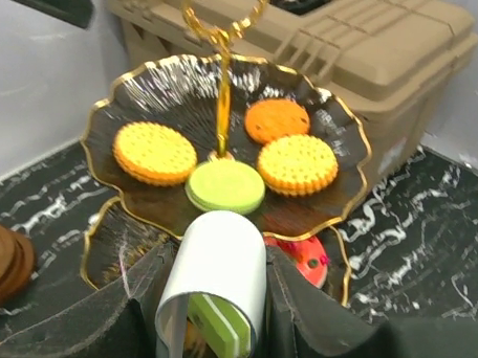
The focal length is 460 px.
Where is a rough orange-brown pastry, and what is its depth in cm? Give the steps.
Position in the image: (276, 118)
Edges: (246, 126), (305, 111)
Size in pixels = √((305 - 246)² + (126 - 111)²) = 61 px
Physical size ≈ 4.1 cm
Depth = focal length × physical size / size in pixels = 460 × 4.1 / 61 = 30.9 cm
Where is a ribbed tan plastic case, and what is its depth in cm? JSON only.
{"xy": [381, 45], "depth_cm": 44.4}
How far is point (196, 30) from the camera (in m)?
0.227
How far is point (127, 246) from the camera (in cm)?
35.1
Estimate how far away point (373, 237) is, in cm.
55.6
